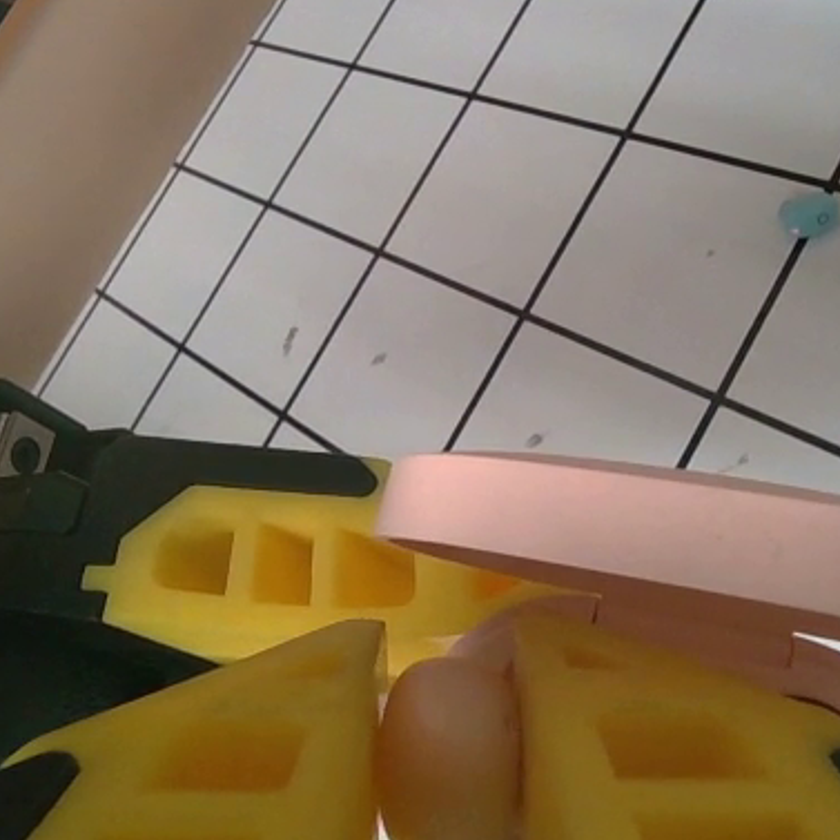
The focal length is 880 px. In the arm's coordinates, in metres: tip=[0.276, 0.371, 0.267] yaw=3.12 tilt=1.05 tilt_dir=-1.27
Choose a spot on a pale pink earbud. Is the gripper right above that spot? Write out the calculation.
Pale pink earbud: at (451, 769)
Going straight down, the gripper lands at: (451, 661)
Offset right in the image ≈ 0.008 m
Offset up in the image ≈ -0.011 m
Image right, in the arm's axes = (cos(yaw), sin(yaw)) = (cos(3.12), sin(3.12)) = (-1.000, 0.022)
Image up, in the arm's axes = (-sin(yaw), cos(yaw)) = (-0.022, -1.000)
Move = offset right × image right + offset up × image up = 0.008 × (-1.000, 0.022) + (-0.011) × (-0.022, -1.000) = (-0.008, 0.011) m
New position = tip + move = (0.276, 0.371) + (-0.008, 0.011) = (0.268, 0.382) m
Distance to move = √((-0.008)² + 0.011²) = 0.014 m
Lined up (within 0.02 m)? 0.014 < 0.02, so yes
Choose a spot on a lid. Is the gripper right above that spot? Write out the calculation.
Lid: at (723, 551)
Going straight down, the gripper lands at: (451, 661)
Offset right in the image ≈ 0.034 m
Offset up in the image ≈ 0.003 m
Image right, in the arm's axes = (cos(yaw), sin(yaw)) = (cos(3.12), sin(3.12)) = (-1.000, 0.022)
Image up, in the arm's axes = (-sin(yaw), cos(yaw)) = (-0.022, -1.000)
Move = offset right × image right + offset up × image up = 0.034 × (-1.000, 0.022) + 0.003 × (-0.022, -1.000) = (-0.034, -0.002) m
New position = tip + move = (0.276, 0.371) + (-0.034, -0.002) = (0.242, 0.369) m
Distance to move = √((-0.034)² + (-0.002)²) = 0.034 m
Lined up (within 0.02 m)? 0.034 ≥ 0.02, so no
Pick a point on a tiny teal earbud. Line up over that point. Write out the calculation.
Tiny teal earbud: at (807, 215)
Going straight down, the gripper lands at: (451, 661)
Offset right in the image ≈ 0.036 m
Offset up in the image ≈ 0.198 m
Image right, in the arm's axes = (cos(yaw), sin(yaw)) = (cos(3.12), sin(3.12)) = (-1.000, 0.022)
Image up, in the arm's axes = (-sin(yaw), cos(yaw)) = (-0.022, -1.000)
Move = offset right × image right + offset up × image up = 0.036 × (-1.000, 0.022) + 0.198 × (-0.022, -1.000) = (-0.040, -0.197) m
New position = tip + move = (0.276, 0.371) + (-0.040, -0.197) = (0.236, 0.174) m
Distance to move = √((-0.040)² + (-0.197)²) = 0.201 m
Lined up already (within 0.02 m)? 0.201 ≥ 0.02, so no
